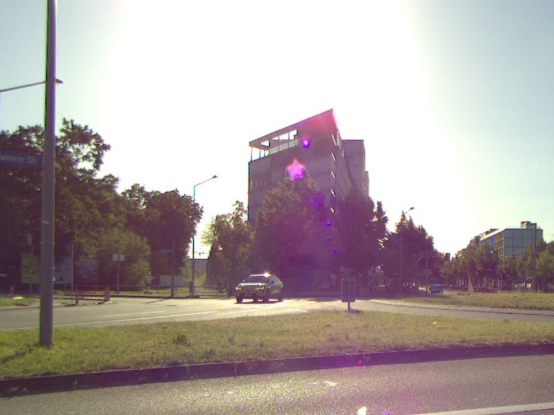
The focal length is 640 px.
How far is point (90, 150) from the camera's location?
6345 cm

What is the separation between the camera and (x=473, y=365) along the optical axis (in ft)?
30.5

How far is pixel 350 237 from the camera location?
233ft

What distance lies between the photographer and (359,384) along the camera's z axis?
801cm

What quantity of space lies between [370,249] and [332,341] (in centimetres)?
6081

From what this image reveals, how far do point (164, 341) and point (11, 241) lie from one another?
55.1 meters

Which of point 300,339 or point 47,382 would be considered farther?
point 300,339

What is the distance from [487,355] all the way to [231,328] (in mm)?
4821

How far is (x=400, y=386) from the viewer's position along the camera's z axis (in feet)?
24.6

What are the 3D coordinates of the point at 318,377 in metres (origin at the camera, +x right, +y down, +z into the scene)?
(0.54, 2.14, 8.20)

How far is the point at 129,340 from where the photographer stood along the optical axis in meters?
10.2

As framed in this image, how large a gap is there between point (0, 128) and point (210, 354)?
204ft

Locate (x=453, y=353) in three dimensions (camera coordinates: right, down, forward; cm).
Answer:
(300, 238, 1046)

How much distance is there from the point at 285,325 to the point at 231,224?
50176mm

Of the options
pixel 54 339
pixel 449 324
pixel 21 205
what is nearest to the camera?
pixel 54 339

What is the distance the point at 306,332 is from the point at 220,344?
2639 millimetres

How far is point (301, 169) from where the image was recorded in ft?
228

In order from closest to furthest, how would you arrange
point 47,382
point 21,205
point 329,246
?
point 47,382, point 21,205, point 329,246

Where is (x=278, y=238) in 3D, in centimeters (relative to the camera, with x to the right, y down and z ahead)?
(30, 315, 6682)

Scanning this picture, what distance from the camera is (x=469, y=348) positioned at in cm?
1093

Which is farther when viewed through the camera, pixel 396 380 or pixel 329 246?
pixel 329 246

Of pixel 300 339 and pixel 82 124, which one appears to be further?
pixel 82 124

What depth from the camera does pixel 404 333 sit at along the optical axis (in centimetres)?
1156
